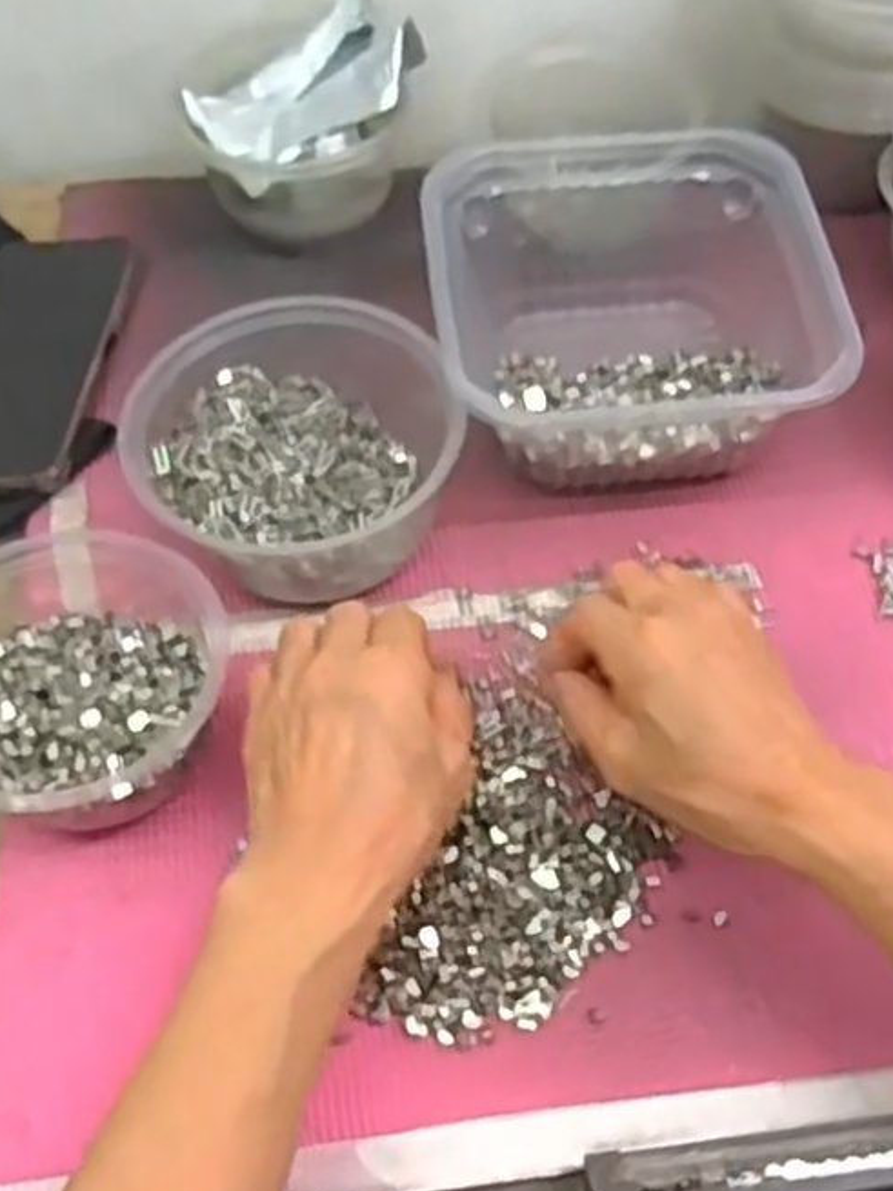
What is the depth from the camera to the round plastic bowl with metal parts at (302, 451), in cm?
52.0
